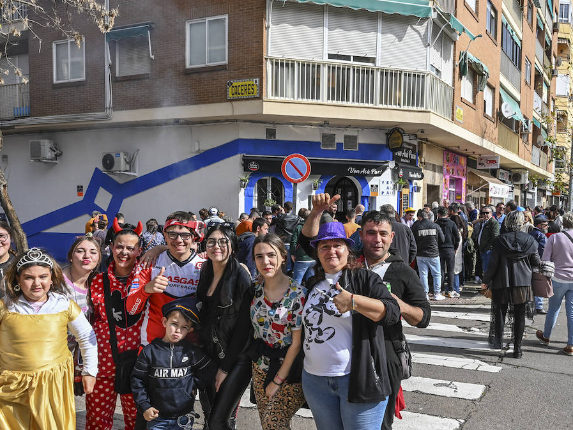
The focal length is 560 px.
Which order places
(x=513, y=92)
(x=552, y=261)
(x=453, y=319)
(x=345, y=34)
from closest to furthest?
(x=552, y=261) → (x=453, y=319) → (x=345, y=34) → (x=513, y=92)

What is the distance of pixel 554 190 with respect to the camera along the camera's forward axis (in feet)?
126

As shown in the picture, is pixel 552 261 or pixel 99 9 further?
pixel 99 9

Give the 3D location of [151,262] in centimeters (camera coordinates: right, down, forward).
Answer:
(-94, 34, 399)

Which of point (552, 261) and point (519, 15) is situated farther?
point (519, 15)

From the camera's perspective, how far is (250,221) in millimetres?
10813

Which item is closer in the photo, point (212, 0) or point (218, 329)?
point (218, 329)

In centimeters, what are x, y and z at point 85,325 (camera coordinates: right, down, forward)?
(-123, 68, 351)

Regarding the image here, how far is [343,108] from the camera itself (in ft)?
50.0

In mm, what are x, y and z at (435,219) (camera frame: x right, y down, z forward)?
(3216, 96, 11873)

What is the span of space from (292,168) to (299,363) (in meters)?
8.06

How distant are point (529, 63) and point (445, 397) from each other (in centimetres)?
2873

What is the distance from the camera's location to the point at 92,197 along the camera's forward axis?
722 inches

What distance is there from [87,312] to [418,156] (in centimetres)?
1534

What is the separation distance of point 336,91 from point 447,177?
759cm

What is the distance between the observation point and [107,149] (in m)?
17.9

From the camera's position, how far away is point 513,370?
6.39 m

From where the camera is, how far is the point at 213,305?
11.8 feet

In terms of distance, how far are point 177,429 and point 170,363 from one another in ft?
1.34

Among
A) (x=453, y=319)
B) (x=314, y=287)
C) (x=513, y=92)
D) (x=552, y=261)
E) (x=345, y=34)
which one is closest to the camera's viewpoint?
(x=314, y=287)

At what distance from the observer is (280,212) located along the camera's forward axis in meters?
11.9

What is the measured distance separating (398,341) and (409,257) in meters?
6.88

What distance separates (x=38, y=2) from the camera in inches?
720
